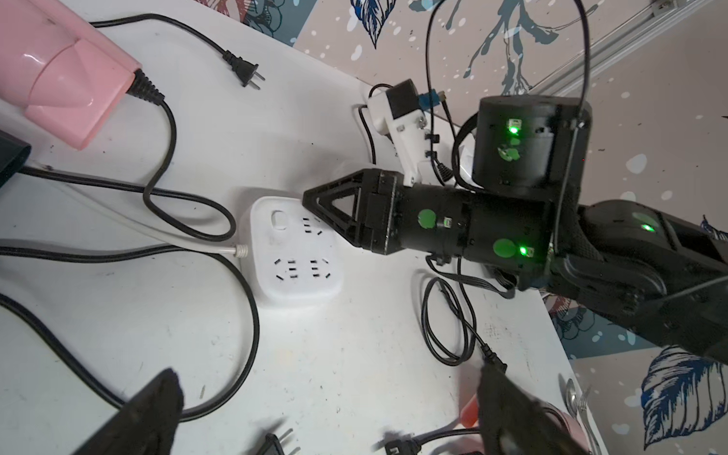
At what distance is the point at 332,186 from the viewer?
29.7 cm

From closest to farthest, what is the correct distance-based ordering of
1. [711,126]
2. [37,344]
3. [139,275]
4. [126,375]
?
[37,344] → [126,375] → [139,275] → [711,126]

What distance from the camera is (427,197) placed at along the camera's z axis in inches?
11.08

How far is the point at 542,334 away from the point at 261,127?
0.60 m

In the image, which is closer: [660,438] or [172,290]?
[172,290]

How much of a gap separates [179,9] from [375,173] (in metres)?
0.31

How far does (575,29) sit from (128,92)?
0.77m

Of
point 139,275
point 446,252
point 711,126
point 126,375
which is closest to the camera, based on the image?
point 126,375

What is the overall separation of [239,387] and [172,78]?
0.29 m

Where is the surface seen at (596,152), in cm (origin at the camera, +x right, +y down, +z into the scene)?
(46.6, -14.8, 71.2)

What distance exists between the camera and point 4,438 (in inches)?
6.42

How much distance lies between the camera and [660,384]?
0.64m

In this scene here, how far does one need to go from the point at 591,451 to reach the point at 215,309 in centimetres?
62.4

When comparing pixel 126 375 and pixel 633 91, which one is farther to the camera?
pixel 633 91

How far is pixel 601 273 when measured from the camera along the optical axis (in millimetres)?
218

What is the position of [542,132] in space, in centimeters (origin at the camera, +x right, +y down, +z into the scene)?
(11.3, -5.8, 22.1)

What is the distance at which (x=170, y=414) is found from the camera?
0.288 ft

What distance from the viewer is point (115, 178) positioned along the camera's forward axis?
241 mm

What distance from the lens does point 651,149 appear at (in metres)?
0.65

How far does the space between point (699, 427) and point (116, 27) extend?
96.3 cm

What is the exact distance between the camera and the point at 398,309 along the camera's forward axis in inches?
16.35

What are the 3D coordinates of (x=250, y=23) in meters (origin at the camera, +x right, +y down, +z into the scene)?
(-0.171, -0.287, 0.451)
